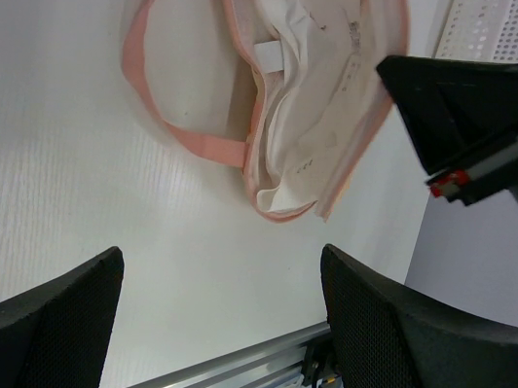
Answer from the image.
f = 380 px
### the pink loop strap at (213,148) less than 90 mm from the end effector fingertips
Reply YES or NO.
NO

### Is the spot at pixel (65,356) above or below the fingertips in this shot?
The spot at pixel (65,356) appears below the fingertips in the shot.

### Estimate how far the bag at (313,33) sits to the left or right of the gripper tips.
Something like 8.0 cm to the right.

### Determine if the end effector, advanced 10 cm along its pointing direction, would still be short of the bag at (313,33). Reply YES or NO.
YES

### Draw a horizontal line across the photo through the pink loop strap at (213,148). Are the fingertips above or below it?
The fingertips appear below the pink loop strap at (213,148) in the photo.

